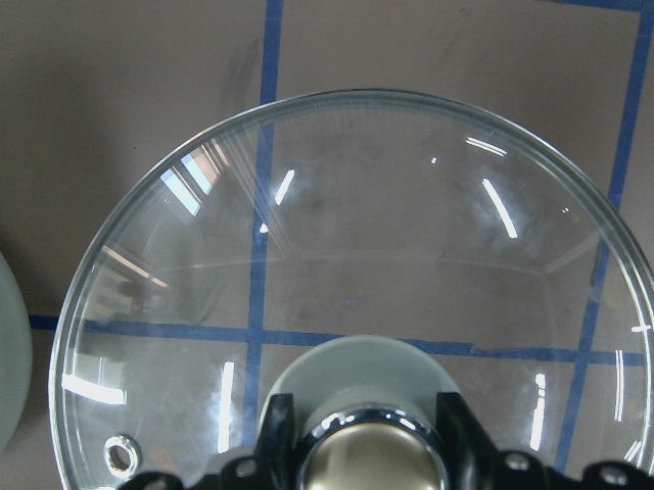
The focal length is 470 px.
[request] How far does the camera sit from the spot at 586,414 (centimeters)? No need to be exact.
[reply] about 35 centimeters
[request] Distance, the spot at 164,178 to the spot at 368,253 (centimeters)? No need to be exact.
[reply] about 14 centimeters
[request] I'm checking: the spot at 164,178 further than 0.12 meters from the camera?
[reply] yes
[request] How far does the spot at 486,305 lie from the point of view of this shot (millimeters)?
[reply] about 327 millimeters
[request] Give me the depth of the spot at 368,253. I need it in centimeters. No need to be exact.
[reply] about 30 centimeters
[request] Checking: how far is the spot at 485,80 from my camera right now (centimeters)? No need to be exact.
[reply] about 30 centimeters
